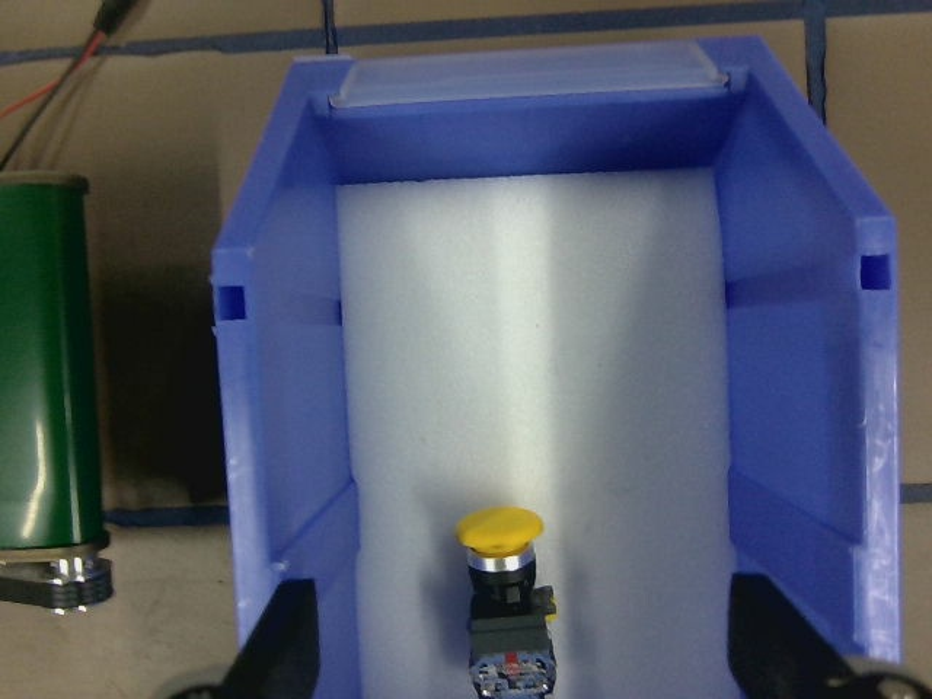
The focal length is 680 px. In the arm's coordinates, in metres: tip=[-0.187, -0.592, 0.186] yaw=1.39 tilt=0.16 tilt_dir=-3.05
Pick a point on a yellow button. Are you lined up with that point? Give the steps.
Yellow button: pixel (497, 532)
Going straight down, the gripper lands at: (511, 489)
Error right in the image ≈ -0.007 m
Error up in the image ≈ -0.013 m
Image right, in the arm's axes = (cos(yaw), sin(yaw)) = (cos(1.39), sin(1.39)) = (0.180, 0.984)
Image up, in the arm's axes = (-sin(yaw), cos(yaw)) = (-0.984, 0.180)
Move = error right × image right + error up × image up = -0.007 × (0.180, 0.984) + (-0.013) × (-0.984, 0.180) = (0.012, -0.009) m
Goal = tip + move = (-0.187, -0.592) + (0.012, -0.009) = (-0.175, -0.601) m
Distance to move = √(0.012² + (-0.009)²) = 0.015 m
Lined up (within 0.02 m)? 0.015 < 0.02, so yes
